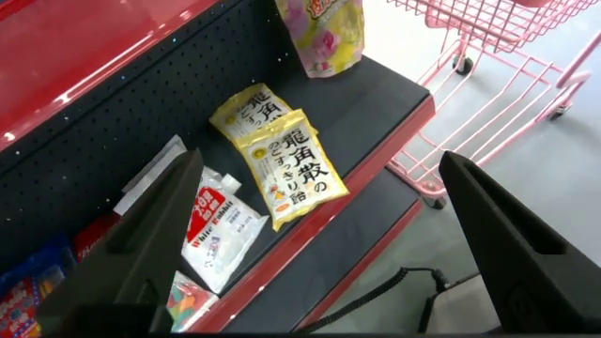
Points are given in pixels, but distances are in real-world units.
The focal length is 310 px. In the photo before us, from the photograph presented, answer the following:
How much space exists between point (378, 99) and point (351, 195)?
196mm

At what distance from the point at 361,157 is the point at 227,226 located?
250mm

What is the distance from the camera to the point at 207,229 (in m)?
0.482

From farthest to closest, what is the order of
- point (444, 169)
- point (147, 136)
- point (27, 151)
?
point (147, 136)
point (27, 151)
point (444, 169)

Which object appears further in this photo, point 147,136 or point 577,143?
point 577,143

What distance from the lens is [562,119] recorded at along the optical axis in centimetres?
100.3

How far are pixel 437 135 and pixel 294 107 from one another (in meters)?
0.633

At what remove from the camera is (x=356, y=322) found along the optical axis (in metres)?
0.859

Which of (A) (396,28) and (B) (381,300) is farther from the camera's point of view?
(A) (396,28)

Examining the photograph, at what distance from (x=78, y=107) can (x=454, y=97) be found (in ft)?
3.565

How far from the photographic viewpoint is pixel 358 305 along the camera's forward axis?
873 mm

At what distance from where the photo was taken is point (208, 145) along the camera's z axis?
1.962 ft

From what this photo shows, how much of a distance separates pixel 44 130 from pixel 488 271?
21.85 inches

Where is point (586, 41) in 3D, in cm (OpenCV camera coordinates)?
(107.5, -50.5, 115.7)

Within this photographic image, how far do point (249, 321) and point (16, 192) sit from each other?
585mm

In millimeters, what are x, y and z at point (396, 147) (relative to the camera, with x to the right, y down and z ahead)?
(180, -52, 573)

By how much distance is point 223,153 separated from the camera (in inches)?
22.88

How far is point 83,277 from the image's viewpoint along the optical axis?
0.233 feet

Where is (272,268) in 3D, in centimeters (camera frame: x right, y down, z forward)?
(-4.2, 14.7, 49.7)

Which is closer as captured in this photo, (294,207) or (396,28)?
(294,207)

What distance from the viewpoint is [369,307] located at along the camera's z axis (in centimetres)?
87.0

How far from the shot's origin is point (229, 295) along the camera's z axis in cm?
46.7

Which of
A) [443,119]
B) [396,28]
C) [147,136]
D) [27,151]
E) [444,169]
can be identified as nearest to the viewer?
[444,169]
